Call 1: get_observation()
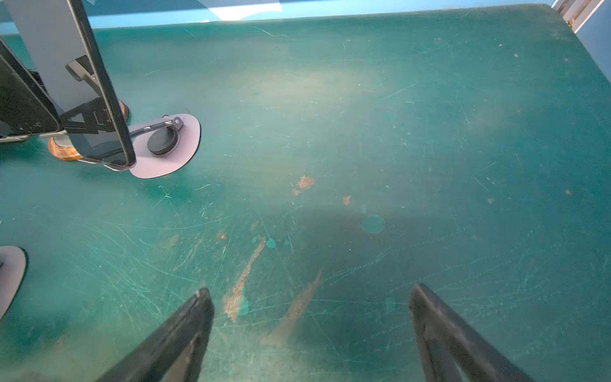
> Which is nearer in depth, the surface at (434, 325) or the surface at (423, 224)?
The surface at (434, 325).
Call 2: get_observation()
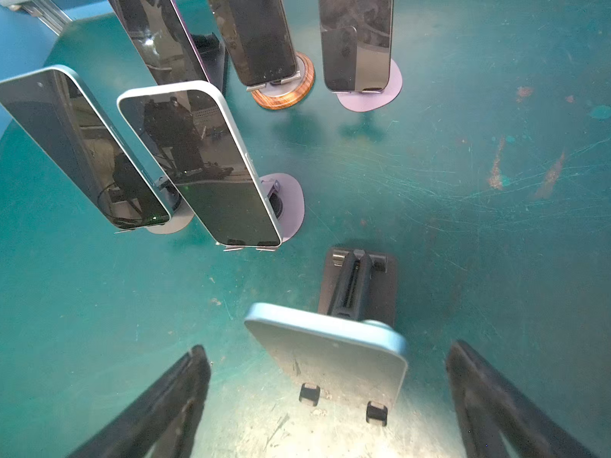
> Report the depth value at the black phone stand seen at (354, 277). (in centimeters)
21.2 centimeters.
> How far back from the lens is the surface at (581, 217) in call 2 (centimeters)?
20.9 centimeters.
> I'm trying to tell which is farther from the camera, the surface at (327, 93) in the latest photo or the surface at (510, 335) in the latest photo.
The surface at (327, 93) in the latest photo.
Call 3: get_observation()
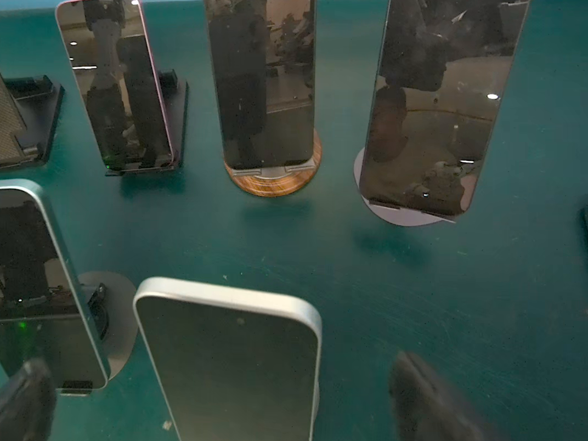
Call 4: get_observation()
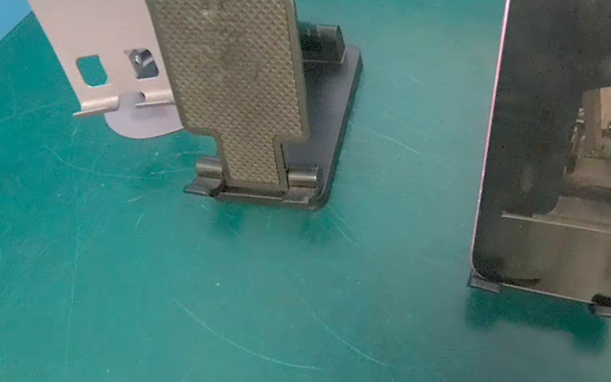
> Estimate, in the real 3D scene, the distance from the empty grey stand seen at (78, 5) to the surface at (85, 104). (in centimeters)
5.1 centimeters.
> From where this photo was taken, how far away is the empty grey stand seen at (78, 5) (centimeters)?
29.1 centimeters.
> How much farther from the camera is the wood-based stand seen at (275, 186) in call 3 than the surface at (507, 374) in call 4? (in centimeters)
13.0 centimeters.
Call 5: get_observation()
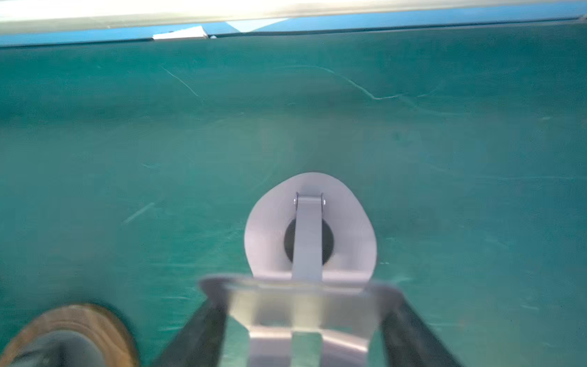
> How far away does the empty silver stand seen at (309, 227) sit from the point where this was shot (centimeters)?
13.6 centimeters.
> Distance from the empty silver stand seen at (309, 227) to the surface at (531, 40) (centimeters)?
21.8 centimeters.
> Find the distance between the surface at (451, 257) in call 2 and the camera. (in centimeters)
23.2 centimeters.
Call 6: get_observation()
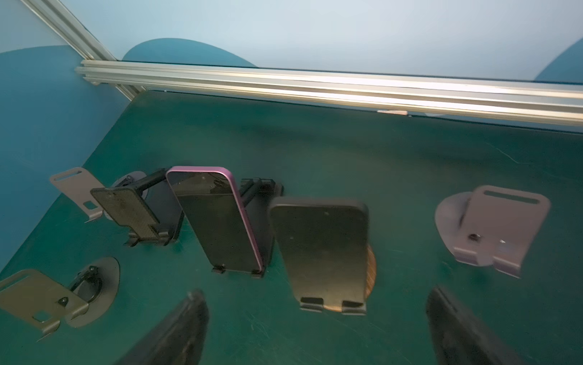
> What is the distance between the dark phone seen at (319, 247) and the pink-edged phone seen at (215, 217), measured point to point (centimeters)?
13.2 centimeters.
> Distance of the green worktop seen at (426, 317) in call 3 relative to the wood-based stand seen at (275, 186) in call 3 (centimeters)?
14.4 centimeters.
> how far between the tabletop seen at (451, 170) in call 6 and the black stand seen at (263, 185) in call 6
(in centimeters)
27.0 centimeters.
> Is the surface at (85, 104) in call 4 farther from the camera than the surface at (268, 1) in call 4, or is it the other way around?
The surface at (85, 104) in call 4.
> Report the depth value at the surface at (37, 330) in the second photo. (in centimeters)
34.4 centimeters.
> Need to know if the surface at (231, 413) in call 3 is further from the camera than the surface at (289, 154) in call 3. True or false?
False.
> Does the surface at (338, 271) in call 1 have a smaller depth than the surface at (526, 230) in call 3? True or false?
True.
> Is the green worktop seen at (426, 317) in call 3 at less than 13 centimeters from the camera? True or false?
False.
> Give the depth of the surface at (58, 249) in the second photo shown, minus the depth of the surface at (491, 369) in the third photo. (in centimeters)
8.8 centimeters.
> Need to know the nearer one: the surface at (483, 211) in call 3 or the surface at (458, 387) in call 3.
The surface at (458, 387) in call 3.
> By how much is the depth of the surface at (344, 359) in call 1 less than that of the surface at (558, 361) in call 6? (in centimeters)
8.3 centimeters.
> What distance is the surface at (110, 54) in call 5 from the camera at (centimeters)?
19.9 centimeters.
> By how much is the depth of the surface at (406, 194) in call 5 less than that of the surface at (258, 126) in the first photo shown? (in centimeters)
8.2 centimeters.
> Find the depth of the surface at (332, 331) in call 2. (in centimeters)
9.9 centimeters.
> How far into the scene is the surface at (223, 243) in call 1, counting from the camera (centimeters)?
18.3 centimeters.
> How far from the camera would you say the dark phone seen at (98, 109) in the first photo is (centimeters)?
16.8 centimeters.
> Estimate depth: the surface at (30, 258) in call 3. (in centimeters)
17.7 centimeters.
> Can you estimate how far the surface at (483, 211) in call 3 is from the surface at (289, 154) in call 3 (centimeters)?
15.8 centimeters.
